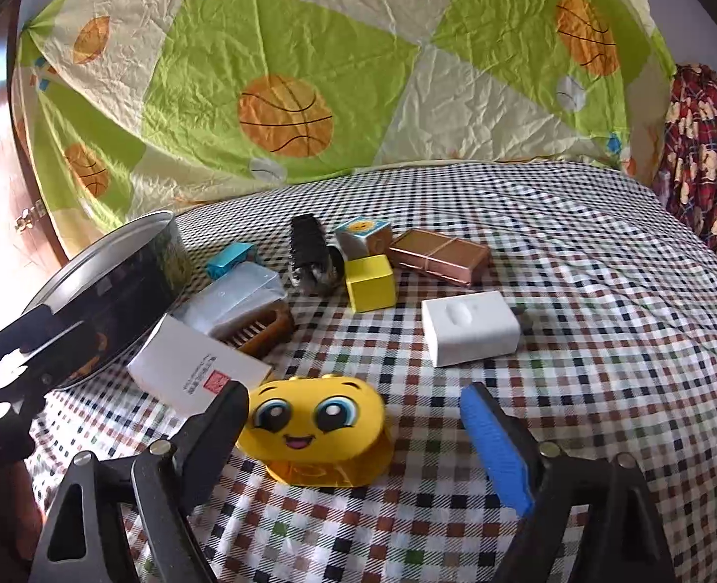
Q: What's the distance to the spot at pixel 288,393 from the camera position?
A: ~118 millimetres
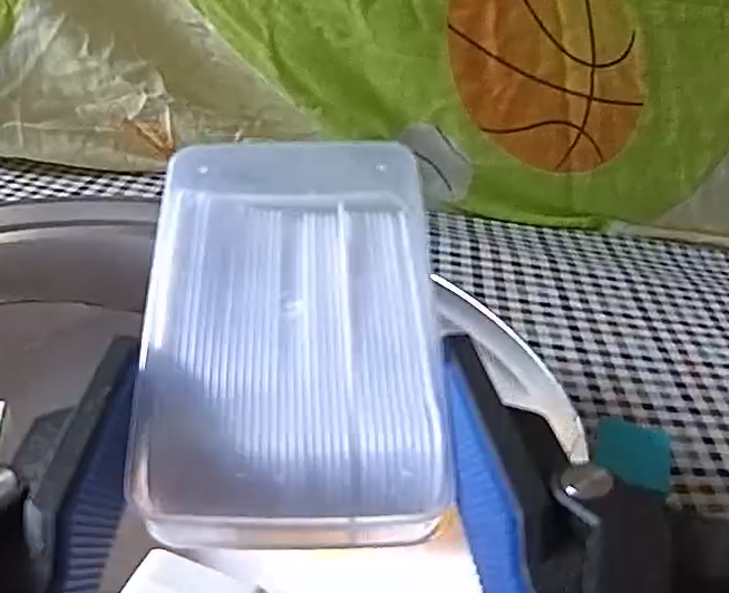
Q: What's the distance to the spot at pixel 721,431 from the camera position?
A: ~308 millimetres
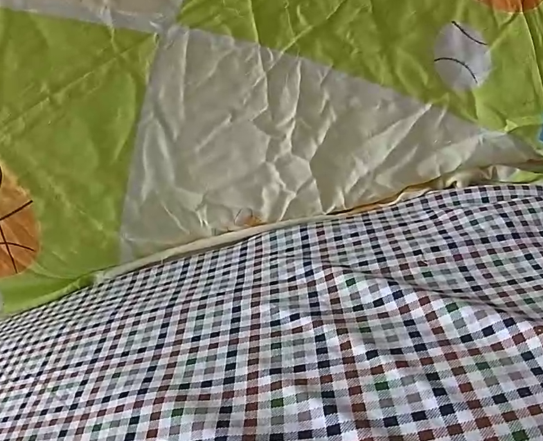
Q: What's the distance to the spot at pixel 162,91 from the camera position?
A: ~341 millimetres
